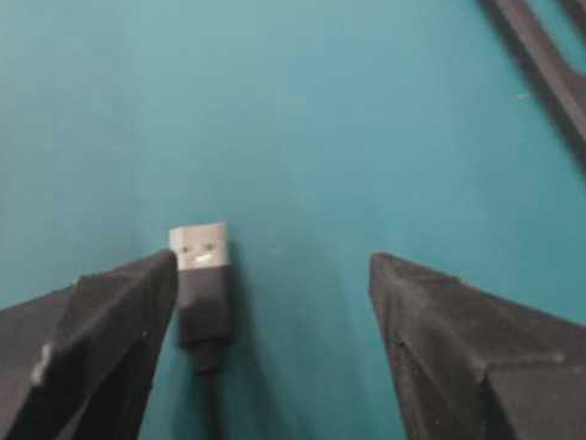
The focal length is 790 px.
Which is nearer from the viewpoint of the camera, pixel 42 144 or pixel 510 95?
pixel 42 144

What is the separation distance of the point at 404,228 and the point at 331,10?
3.07 inches

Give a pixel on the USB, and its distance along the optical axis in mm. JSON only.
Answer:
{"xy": [201, 279], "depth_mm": 175}

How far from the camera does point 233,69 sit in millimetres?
222

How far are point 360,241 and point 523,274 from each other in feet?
0.135

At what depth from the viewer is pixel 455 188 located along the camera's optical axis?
208mm

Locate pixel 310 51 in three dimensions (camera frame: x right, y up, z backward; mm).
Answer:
(5, 49, -229)

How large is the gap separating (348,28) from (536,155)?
6.6 cm

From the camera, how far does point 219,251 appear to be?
179mm

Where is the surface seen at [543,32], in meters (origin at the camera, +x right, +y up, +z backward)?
(0.073, 0.055, -0.232)

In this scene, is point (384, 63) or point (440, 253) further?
point (384, 63)

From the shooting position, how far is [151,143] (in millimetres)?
204

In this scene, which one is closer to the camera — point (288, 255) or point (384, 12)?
point (288, 255)

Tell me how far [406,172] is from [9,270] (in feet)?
0.336

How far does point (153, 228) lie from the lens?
0.190 metres

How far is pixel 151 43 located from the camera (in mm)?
223

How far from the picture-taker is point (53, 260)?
0.599 ft

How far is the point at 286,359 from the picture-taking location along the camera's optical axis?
17.5 centimetres
